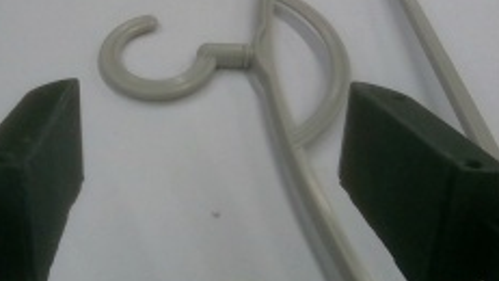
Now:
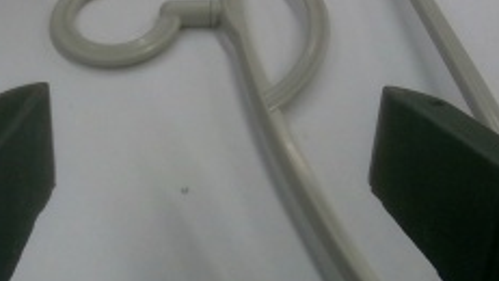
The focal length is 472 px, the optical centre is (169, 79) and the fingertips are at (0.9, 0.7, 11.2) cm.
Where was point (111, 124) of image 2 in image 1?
[151, 151]
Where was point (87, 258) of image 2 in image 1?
[128, 271]
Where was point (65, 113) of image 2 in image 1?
[111, 139]
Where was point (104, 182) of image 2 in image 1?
[144, 204]
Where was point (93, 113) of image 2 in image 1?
[136, 141]
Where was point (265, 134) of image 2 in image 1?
[290, 169]
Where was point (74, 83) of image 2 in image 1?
[119, 112]
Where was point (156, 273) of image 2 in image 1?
out of view
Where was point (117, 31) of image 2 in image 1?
[159, 68]
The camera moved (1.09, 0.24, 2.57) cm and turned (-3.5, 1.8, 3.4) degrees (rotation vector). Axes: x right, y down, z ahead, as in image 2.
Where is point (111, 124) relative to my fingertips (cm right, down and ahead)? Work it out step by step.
Same point in image 1: (151, 151)
Lens distortion: small
With the camera's turn undone = (151, 151) rotated by (3.5, -1.8, -3.4) degrees = (140, 123)
Shift in x = 140 - 111 = 29 px
Pixels from centre = 140 - 169 = -29 px
Depth = (focal length × move right - pixels from centre × move ahead) / shift = (472 × 1.09 - (-29) × 2.57) / 29 = (514.48 - (-74.53)) / 29 = 589.01 / 29 = 20.3 cm
Right of the camera = (x - centre x) × depth / focal length = (111 - 169) × 20.3 / 472 = -2.5 cm
Down from the camera = (y - centre y) × depth / focal length = (124 - 79) × 20.3 / 472 = 1.9 cm
Offset = (right, down, depth) - fingertips = (-2.5, 1.9, 20.3) - (0.9, 0.7, 11.2) = (-3.4, 1.2, 9.1) cm
Would closing now pinch that exact spot? no
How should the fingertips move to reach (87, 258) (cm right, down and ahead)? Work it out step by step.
Same point in image 1: (128, 271)
Lens distortion: small
With the camera's turn undone = (128, 271) rotated by (3.5, -1.8, -3.4) degrees = (125, 241)
Shift in x = 125 - 87 = 38 px
Pixels from centre = 125 - 169 = -44 px
Depth = (focal length × move right - pixels from centre × move ahead) / shift = (472 × 1.09 - (-44) × 2.57) / 38 = (514.48 - (-113.08)) / 38 = 627.56 / 38 = 16.5 cm
Right of the camera = (x - centre x) × depth / focal length = (87 - 169) × 16.5 / 472 = -2.9 cm
Down from the camera = (y - centre y) × depth / focal length = (258 - 79) × 16.5 / 472 = 6.3 cm
Offset = (right, down, depth) - fingertips = (-2.9, 6.3, 16.5) - (0.9, 0.7, 11.2) = (-3.8, 5.6, 5.3) cm
Would closing now pinch that exact spot? no
